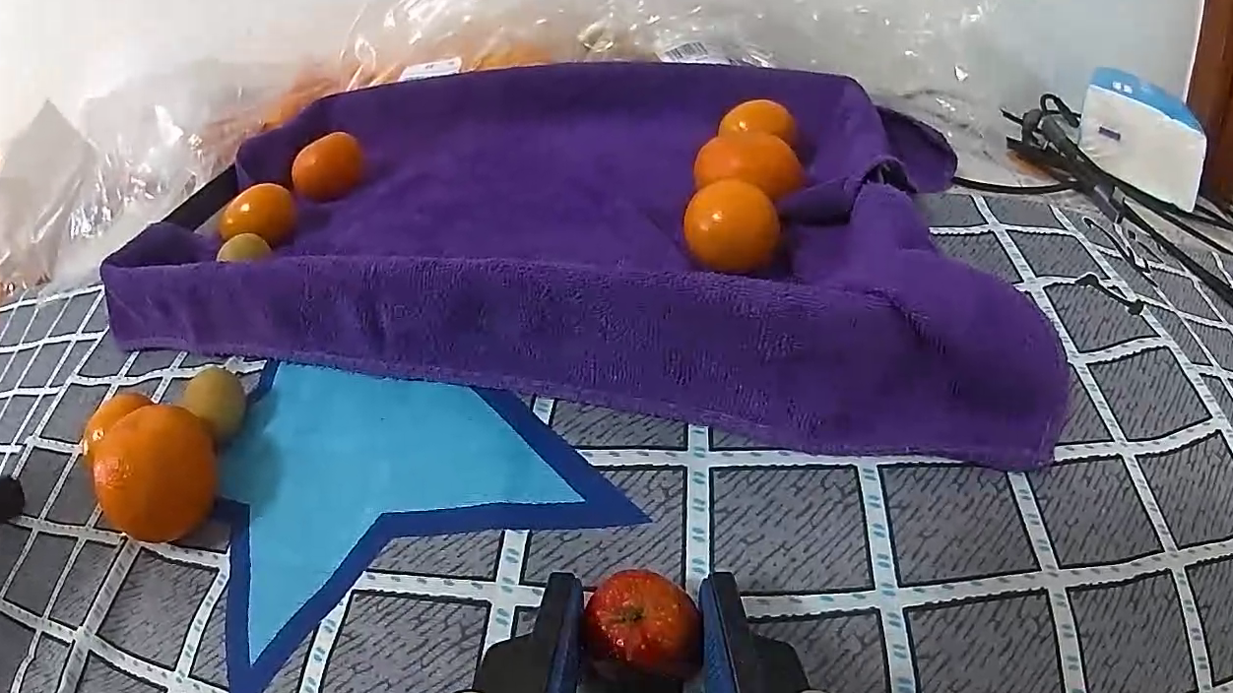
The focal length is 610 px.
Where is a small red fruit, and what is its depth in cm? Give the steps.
Location: (642, 622)
Opposite edges: (634, 669), (658, 574)
Apparent size = √((658 - 634)² + (669 - 574)²) = 98 px
True size ≈ 1.8 cm
Distance = focal length · true size / apparent size = 610 · 1.8 / 98 = 11.2 cm
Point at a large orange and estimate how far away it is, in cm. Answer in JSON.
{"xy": [156, 472], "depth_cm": 12.4}
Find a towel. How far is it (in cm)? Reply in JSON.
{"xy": [828, 351], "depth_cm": 13.5}
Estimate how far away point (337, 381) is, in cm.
17.9
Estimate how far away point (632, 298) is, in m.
0.141
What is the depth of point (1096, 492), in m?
0.129
